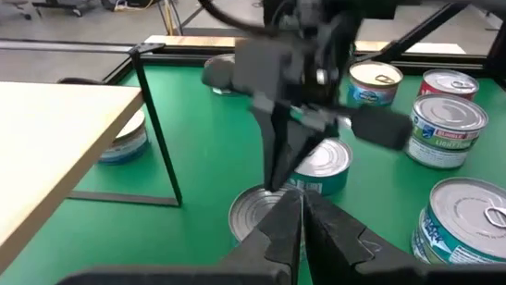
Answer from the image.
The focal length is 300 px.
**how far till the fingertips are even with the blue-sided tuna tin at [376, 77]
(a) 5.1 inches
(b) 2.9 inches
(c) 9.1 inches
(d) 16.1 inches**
d

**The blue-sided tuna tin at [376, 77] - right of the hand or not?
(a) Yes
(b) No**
a

